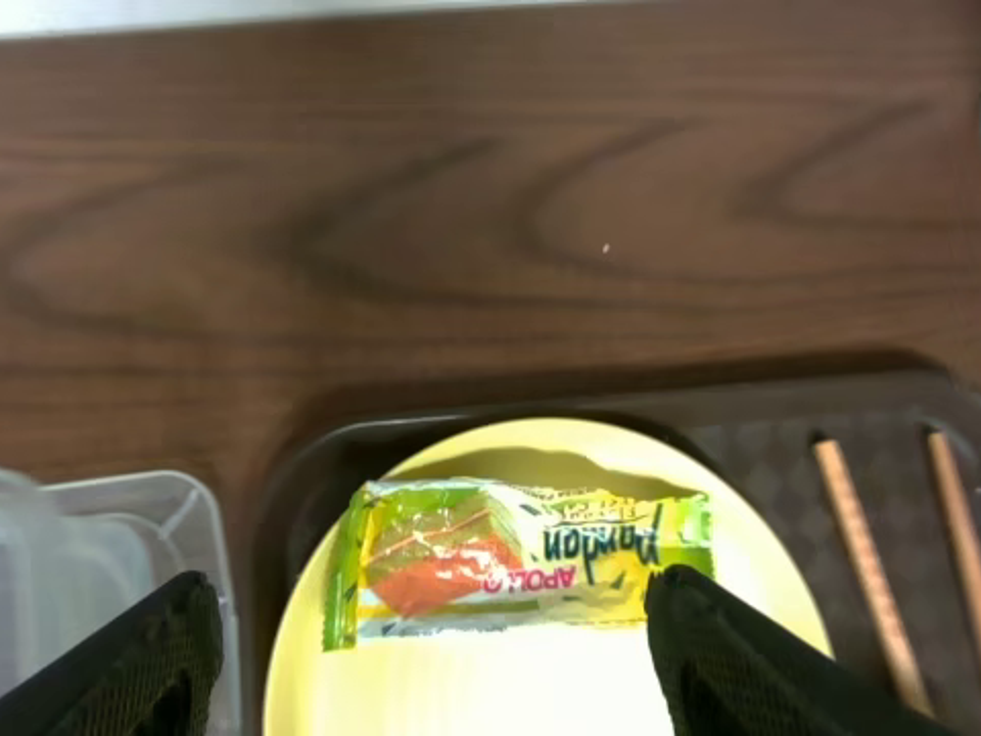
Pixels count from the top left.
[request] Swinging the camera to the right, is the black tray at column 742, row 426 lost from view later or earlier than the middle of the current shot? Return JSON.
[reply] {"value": "later"}
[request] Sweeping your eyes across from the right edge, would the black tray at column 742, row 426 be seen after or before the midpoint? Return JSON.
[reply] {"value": "before"}
